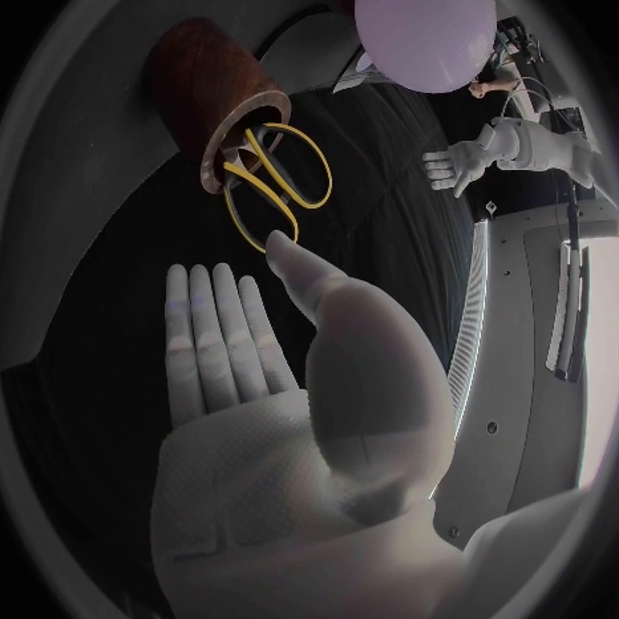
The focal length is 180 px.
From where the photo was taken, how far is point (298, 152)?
58.9 cm

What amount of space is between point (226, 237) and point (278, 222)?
173mm

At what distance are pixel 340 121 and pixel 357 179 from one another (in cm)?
28.1

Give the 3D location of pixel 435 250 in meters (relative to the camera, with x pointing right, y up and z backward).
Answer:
(0.991, 0.371, -1.175)

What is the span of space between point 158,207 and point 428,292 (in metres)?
1.493

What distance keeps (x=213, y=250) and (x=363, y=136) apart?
90.6cm

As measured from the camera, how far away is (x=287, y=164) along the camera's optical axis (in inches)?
22.35

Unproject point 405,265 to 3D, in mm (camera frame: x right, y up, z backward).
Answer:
(567, 209, -949)

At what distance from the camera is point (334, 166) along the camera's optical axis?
67.5 cm

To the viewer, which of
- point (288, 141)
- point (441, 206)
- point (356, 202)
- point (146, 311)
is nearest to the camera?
point (146, 311)

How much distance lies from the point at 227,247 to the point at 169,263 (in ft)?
0.590

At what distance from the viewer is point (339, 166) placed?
690 millimetres

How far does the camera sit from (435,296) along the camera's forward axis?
116.9 cm

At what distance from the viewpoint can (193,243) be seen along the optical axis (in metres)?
0.438

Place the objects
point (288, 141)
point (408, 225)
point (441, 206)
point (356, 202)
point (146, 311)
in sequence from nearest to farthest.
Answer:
point (146, 311) → point (288, 141) → point (356, 202) → point (408, 225) → point (441, 206)

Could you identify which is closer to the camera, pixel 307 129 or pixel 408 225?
pixel 307 129

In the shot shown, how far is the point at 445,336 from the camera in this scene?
1.294 m

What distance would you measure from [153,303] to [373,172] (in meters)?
1.062

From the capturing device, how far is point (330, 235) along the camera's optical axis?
66.8 centimetres

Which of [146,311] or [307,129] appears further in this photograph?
[307,129]

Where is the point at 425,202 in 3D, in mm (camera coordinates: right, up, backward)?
(902, 660, -1115)

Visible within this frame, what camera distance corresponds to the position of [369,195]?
30.99 inches

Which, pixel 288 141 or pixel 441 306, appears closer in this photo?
pixel 288 141
